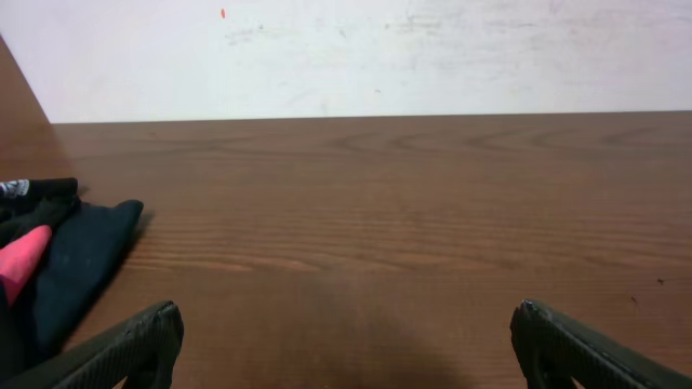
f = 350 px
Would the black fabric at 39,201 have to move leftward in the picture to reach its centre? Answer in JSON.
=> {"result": "no"}
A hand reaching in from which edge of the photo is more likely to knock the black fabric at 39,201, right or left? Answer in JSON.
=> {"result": "left"}
